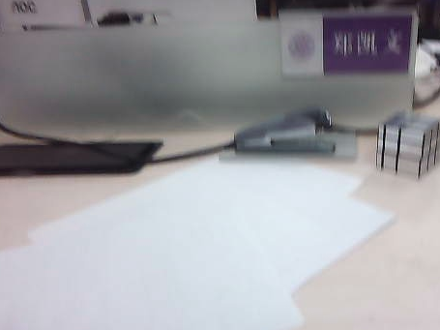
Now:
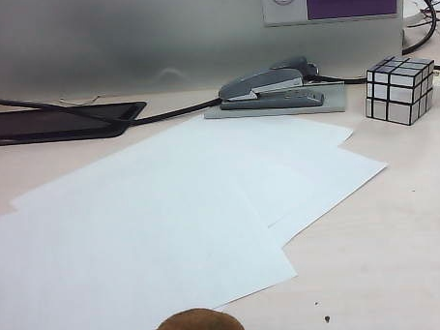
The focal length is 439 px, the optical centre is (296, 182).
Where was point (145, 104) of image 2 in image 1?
[161, 143]
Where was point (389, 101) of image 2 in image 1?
[399, 155]
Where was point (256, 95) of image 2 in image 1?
[271, 142]
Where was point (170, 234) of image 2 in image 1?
[181, 275]
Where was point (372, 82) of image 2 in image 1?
[383, 137]
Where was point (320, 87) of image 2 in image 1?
[332, 137]
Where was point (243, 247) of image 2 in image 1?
[252, 291]
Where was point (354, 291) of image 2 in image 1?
out of view
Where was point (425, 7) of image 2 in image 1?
[435, 66]
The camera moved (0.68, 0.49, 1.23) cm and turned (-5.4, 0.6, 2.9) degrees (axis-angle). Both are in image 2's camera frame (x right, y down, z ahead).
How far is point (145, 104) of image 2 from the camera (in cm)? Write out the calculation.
In image 1: (161, 143)
Lens distortion: small
Without the rotation = (161, 143) rotated by (5.4, -0.6, -2.9) degrees = (151, 108)
Shift in x = 151 − 145 = 6 px, too small to triangulate
Depth by eye ≈ 62.6 cm
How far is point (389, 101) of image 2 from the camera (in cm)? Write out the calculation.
In image 1: (399, 155)
Lens distortion: small
Without the rotation = (399, 155) rotated by (5.4, -0.6, -2.9) degrees = (393, 108)
Shift in y = 108 − 101 = 7 px, too small to triangulate
Depth by eye ≈ 49.4 cm
